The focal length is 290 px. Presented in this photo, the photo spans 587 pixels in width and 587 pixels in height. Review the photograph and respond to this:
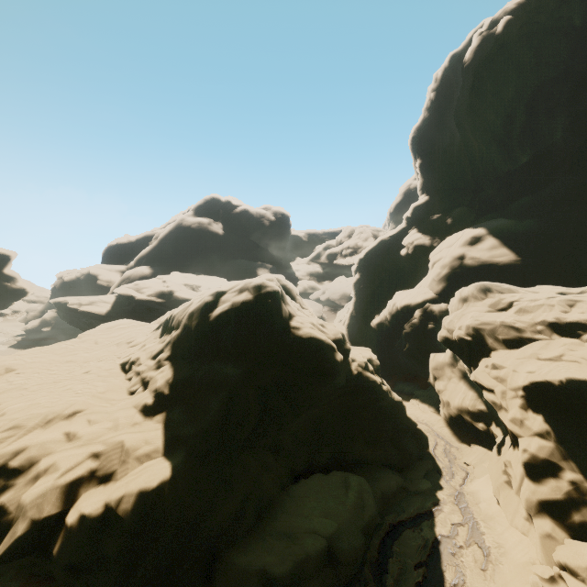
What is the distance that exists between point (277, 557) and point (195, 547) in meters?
2.73

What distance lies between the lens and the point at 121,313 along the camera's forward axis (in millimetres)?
46844

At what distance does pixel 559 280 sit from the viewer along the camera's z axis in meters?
24.2

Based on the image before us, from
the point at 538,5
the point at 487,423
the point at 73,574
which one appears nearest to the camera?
the point at 73,574

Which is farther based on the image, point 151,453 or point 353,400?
point 353,400

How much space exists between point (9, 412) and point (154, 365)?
15.9 ft

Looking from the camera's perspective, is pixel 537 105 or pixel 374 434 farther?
pixel 537 105

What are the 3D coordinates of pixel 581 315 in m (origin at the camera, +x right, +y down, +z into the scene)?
(15.04, 1.13, 15.35)

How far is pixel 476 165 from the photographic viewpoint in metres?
38.2

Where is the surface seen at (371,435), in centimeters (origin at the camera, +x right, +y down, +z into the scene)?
(453, 818, 1694)

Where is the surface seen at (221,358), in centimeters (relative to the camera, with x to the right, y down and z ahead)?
(-291, 261, 1185)

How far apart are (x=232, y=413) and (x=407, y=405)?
77.8 feet

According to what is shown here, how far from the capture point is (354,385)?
15.1m

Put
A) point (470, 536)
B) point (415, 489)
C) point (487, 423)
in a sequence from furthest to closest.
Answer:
1. point (487, 423)
2. point (415, 489)
3. point (470, 536)

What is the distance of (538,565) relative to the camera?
402 inches

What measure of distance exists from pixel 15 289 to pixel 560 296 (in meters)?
51.7

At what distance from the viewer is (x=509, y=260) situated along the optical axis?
26.3m

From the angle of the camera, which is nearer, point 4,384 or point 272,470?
point 272,470

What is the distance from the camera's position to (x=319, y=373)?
12391 mm

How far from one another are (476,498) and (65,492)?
17.8 meters

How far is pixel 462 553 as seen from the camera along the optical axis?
1182 centimetres

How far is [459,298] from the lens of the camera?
21.9 m

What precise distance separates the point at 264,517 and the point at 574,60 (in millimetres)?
46267
